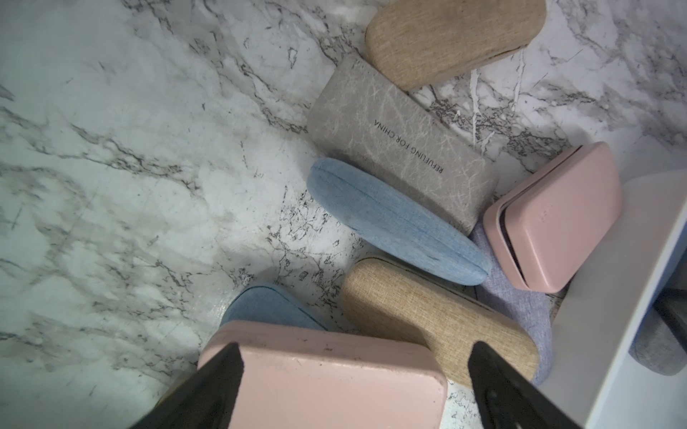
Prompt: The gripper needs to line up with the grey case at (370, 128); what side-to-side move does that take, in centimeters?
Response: Right by 1.6 centimeters.

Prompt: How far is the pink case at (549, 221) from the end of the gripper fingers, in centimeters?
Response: 17.3 centimeters.

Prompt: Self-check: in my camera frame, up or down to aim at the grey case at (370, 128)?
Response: Up.

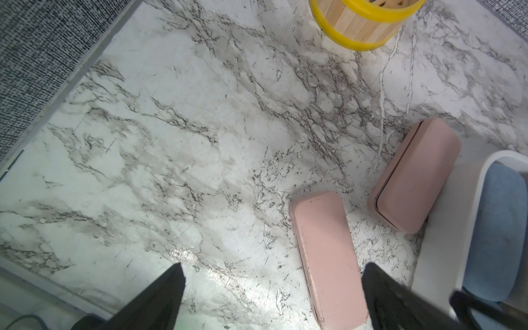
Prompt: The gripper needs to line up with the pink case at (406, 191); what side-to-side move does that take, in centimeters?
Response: Right by 18.5 centimeters.

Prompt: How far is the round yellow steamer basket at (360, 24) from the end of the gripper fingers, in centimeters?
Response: 30.4 centimeters.

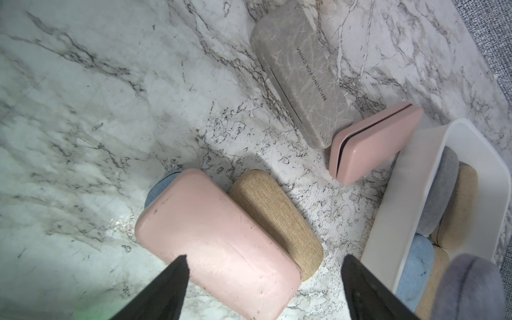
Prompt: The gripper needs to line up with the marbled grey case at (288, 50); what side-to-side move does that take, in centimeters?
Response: Right by 3.2 centimeters.

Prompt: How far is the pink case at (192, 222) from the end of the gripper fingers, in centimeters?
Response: 7.6 centimeters.

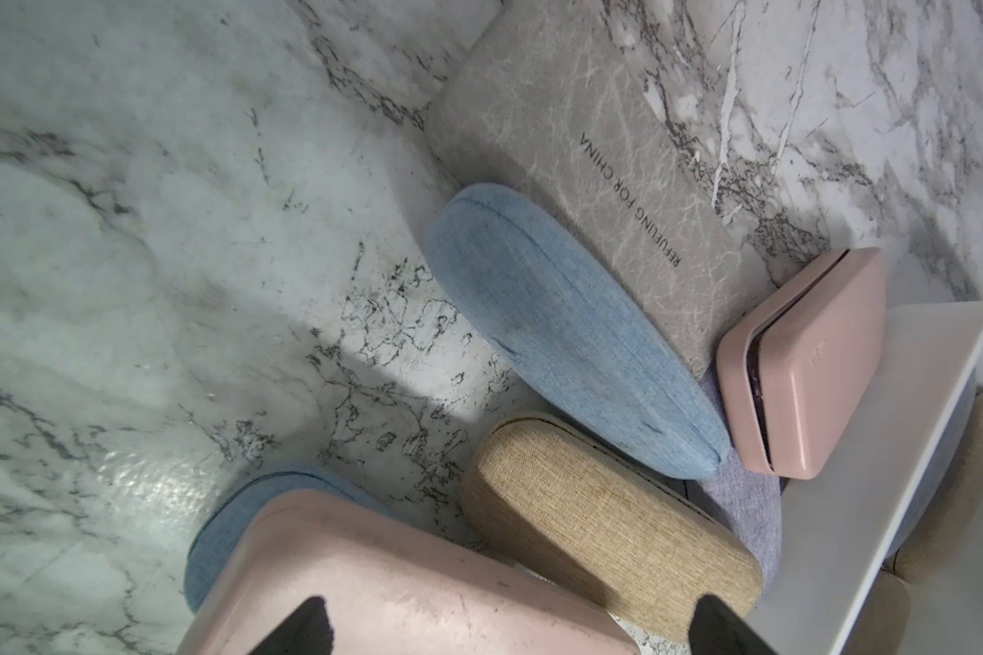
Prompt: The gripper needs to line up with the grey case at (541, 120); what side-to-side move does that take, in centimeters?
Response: Right by 1.4 centimeters.

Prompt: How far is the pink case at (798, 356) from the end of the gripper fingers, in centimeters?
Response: 15.7 centimeters.

